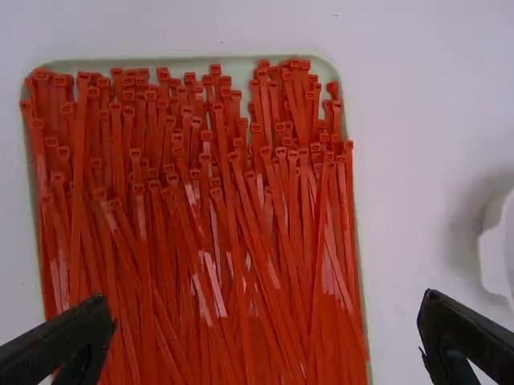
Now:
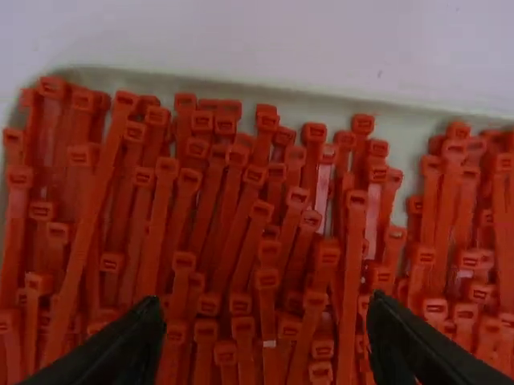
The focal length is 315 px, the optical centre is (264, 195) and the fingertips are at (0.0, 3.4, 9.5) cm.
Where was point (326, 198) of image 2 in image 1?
[203, 109]
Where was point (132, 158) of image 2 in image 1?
[95, 106]
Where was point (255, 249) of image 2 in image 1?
[170, 139]
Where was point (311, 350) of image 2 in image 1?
[209, 182]
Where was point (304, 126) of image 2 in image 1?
[184, 75]
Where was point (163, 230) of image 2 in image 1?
[120, 140]
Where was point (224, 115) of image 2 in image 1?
[139, 76]
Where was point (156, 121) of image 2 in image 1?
[103, 84]
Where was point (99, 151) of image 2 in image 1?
[76, 105]
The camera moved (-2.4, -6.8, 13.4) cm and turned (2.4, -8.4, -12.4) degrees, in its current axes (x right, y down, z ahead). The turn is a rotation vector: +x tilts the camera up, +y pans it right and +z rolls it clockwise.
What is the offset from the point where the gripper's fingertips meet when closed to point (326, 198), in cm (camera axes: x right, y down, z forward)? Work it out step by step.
In image 1: (203, 109)
Lens distortion: small
With the camera's turn undone = (203, 109) rotated by (-2.4, 8.4, 12.4) degrees = (268, 118)
Shift in y = 118 − 198 = -80 px
Pixels from centre = 118 − 195 = -77 px
Depth = (focal length × move down − pixels from centre × move ahead) / shift = (315 × (-6.8) − (-77) × 13.4) / (-80) = (-2142 − (-1031.8)) / (-80) = -1110.2 / (-80) = 13.9 cm
Right of the camera = (x − centre x) × depth / focal length = (326 − 264) × 13.9 / 315 = 2.7 cm
Down from the camera = (y − centre y) × depth / focal length = (198 − 195) × 13.9 / 315 = 0.1 cm
From the fingertips = (right, down, depth) − fingertips = (2.7, 0.1, 13.9) − (0.0, 3.4, 9.5) = (2.7, -3.3, 4.4) cm
Between the fingers? no
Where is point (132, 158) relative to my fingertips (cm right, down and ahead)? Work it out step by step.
In image 1: (95, 106)
Lens distortion: small
With the camera's turn undone = (95, 106) rotated by (-2.4, 8.4, 12.4) degrees = (171, 98)
Shift in y = 98 − 158 = -60 px
Pixels from centre = 98 − 195 = -97 px
Depth = (focal length × move down − pixels from centre × move ahead) / shift = (315 × (-6.8) − (-97) × 13.4) / (-60) = (-2142 − (-1299.8)) / (-60) = -842.2 / (-60) = 14.0 cm
Right of the camera = (x − centre x) × depth / focal length = (132 − 264) × 14.0 / 315 = -5.9 cm
Down from the camera = (y − centre y) × depth / focal length = (158 − 195) × 14.0 / 315 = -1.6 cm
From the fingertips = (right, down, depth) − fingertips = (-5.9, -1.6, 14.0) − (0.0, 3.4, 9.5) = (-5.9, -5.0, 4.5) cm
Between the fingers? no
